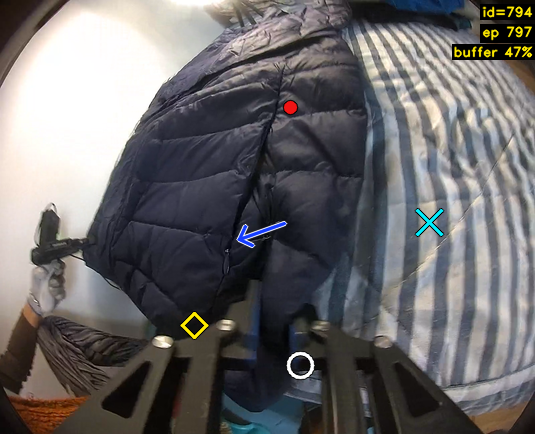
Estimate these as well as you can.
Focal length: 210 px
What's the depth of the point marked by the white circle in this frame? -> 6.5 cm
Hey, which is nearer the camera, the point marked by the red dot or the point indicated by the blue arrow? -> the point indicated by the blue arrow
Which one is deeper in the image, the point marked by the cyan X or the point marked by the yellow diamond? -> the point marked by the yellow diamond
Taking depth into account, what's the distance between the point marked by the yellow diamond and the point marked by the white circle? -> 9.8 cm
